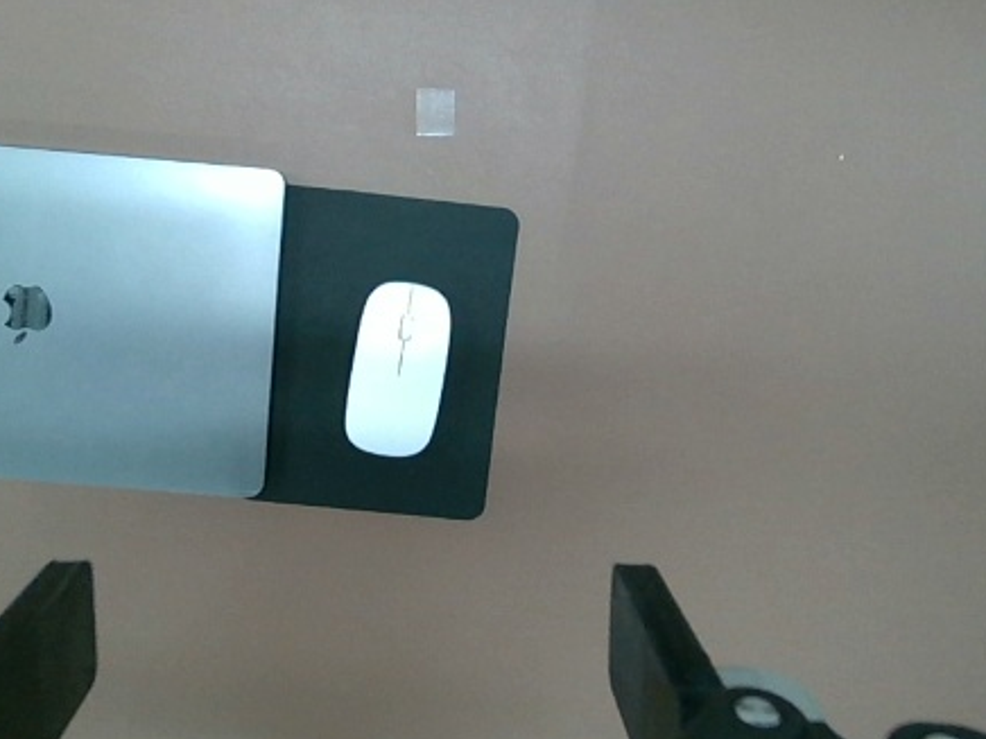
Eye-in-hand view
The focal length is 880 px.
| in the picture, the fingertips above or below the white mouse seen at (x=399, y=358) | Below. |
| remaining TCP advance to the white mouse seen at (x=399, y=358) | 40 centimetres. |
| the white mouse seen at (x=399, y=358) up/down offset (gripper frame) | Down 4 centimetres. |
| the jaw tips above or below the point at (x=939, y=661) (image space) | Above. |
